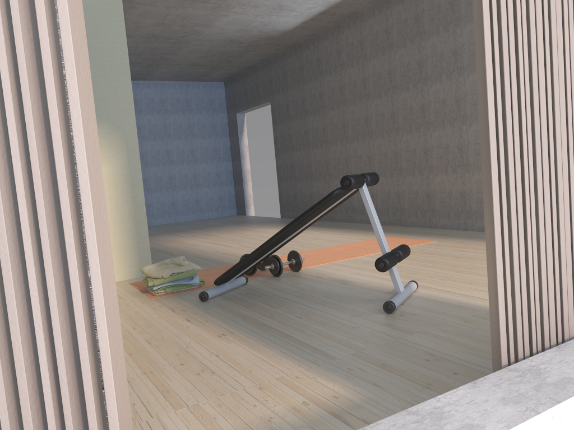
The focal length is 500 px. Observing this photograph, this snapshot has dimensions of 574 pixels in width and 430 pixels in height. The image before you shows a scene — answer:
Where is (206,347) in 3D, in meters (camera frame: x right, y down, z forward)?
(-0.38, 0.63, 2.36)

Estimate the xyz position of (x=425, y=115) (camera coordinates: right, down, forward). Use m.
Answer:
(1.57, -1.14, 5.65)

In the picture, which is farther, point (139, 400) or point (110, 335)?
point (139, 400)

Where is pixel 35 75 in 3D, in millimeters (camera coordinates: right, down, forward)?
(-372, -207, 735)

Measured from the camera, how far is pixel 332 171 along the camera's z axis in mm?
7344

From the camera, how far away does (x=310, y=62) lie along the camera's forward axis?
7494mm

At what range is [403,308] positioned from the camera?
271 centimetres

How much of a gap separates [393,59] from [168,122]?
518 centimetres

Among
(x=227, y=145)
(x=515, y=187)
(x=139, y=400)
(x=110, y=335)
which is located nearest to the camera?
(x=110, y=335)

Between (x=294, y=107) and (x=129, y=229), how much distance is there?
4470mm

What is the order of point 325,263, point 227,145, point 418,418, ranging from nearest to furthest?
1. point 418,418
2. point 325,263
3. point 227,145

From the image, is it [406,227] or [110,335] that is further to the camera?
[406,227]

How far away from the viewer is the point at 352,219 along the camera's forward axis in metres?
7.06

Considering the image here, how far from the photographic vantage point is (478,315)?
2474mm

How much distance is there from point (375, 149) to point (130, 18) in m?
3.39

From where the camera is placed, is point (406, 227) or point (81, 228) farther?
point (406, 227)

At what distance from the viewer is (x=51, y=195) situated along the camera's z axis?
0.75m

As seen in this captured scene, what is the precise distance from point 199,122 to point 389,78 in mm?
4978

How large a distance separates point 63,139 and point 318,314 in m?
2.16

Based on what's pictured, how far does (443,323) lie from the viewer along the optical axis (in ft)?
7.89

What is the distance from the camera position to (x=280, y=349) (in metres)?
2.25

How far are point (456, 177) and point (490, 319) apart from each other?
432cm

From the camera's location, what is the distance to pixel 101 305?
2.53 feet
